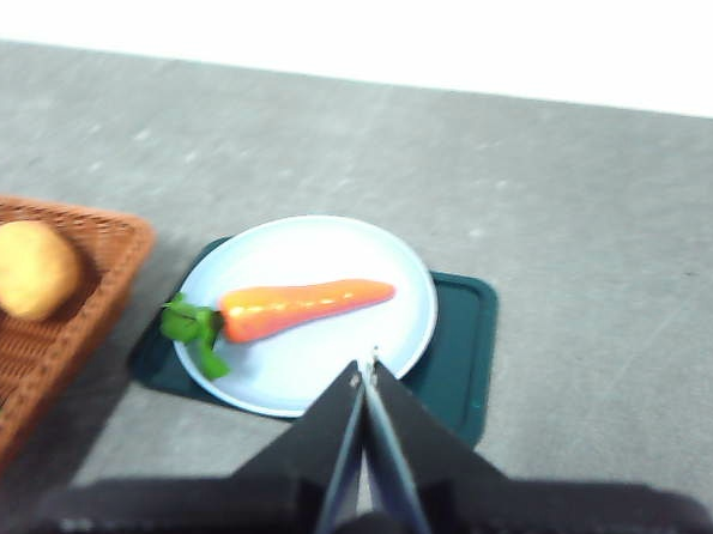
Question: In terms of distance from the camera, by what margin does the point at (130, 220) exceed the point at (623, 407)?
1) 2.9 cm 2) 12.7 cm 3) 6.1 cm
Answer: 3) 6.1 cm

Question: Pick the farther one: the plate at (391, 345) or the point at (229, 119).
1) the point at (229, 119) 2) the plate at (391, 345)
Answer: 1) the point at (229, 119)

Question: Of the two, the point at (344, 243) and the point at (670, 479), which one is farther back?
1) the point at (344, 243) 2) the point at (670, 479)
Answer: 1) the point at (344, 243)

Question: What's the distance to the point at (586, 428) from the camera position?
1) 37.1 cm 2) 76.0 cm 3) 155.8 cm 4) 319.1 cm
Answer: 1) 37.1 cm

